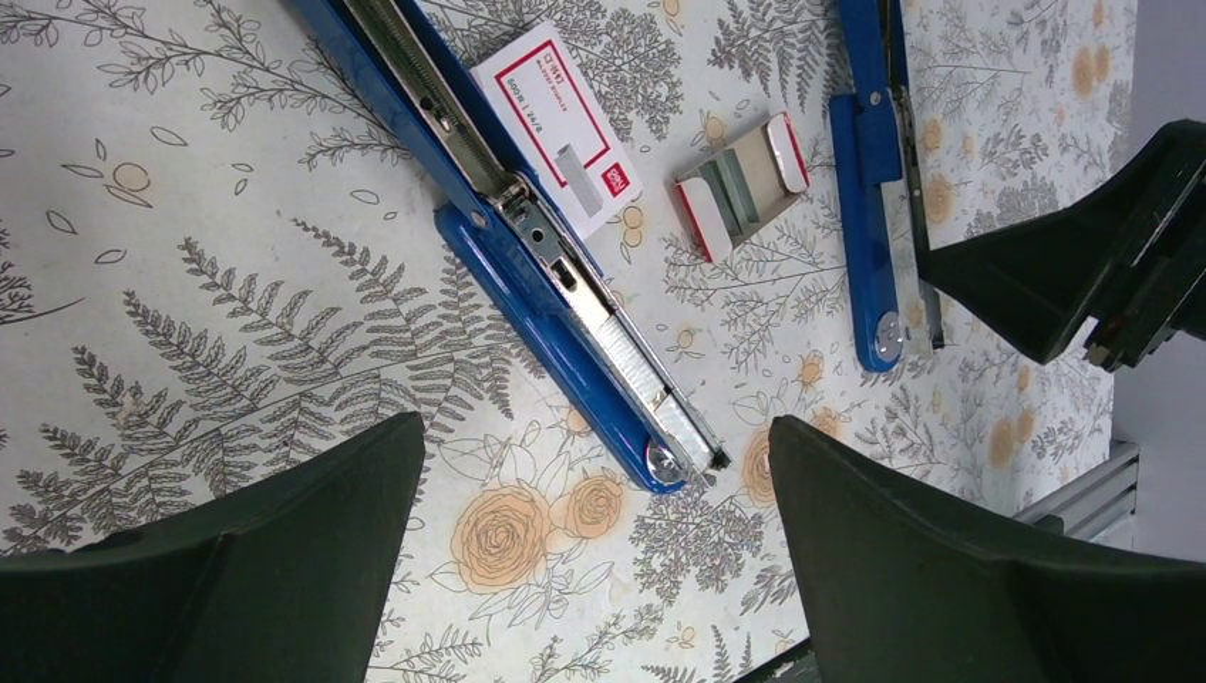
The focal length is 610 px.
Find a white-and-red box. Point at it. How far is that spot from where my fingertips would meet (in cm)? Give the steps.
Where the fingertips would meet: pixel (597, 425), depth ≈ 14.9 cm
White-and-red box: pixel (534, 84), depth ≈ 20.5 cm
Ahead = object depth - fingertip depth = 20.5 - 14.9 = 5.6 cm
Right of the fingertips ≈ -2.2 cm
Down from the fingertips ≈ -10.8 cm
Total distance = √(ahead² + right² + down²) = √(5.6² + (-2.2)² + (-10.8)²) = 12.4 cm
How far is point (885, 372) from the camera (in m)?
0.360
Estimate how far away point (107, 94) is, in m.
0.153
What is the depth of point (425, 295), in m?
0.204
